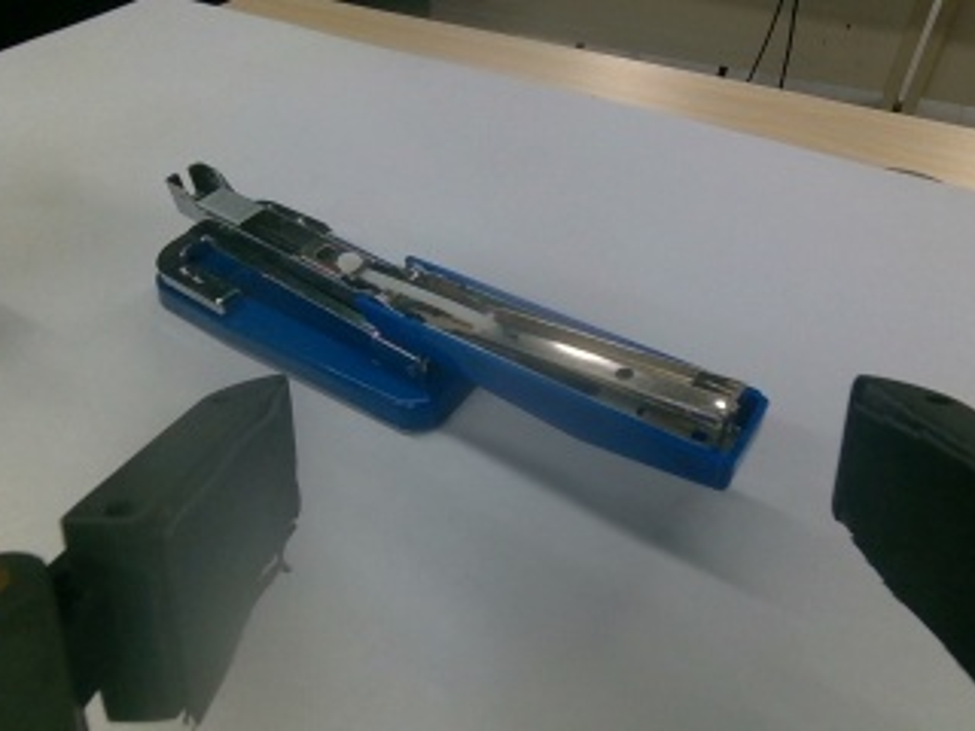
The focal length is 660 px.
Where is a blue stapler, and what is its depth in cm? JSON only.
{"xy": [394, 333], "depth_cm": 19.0}
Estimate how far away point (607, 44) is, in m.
1.402
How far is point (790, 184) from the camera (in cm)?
27.7
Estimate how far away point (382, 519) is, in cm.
17.7
